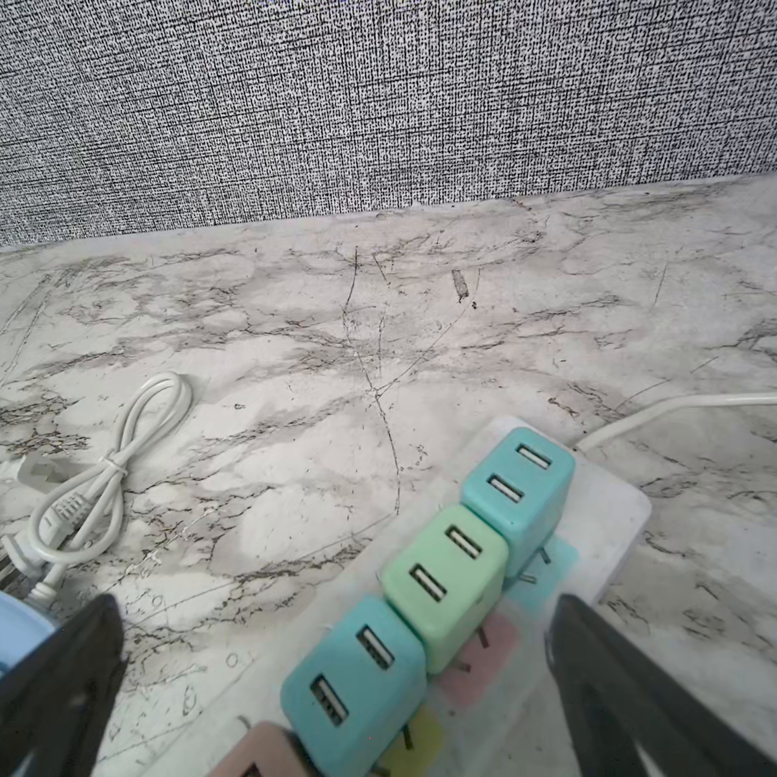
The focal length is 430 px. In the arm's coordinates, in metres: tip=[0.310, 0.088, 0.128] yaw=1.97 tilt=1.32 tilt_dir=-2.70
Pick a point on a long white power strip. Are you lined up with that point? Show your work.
Long white power strip: pixel (612, 511)
Going straight down, the gripper lands at: (371, 691)
Error right in the image ≈ 0.104 m
Error up in the image ≈ 0.071 m
Image right, in the arm's axes = (cos(yaw), sin(yaw)) = (cos(1.97), sin(1.97)) = (-0.389, 0.921)
Image up, in the arm's axes = (-sin(yaw), cos(yaw)) = (-0.921, -0.389)
Move = error right · image right + error up · image up = 0.104 · (-0.389, 0.921) + 0.071 · (-0.921, -0.389) = (-0.106, 0.068) m
New position = tip + move = (0.310, 0.088) + (-0.106, 0.068) = (0.204, 0.156) m
Length of the move = √((-0.106)² + 0.068²) = 0.126 m
Lined up (within 0.02 m)? 0.126 ≥ 0.02, so no
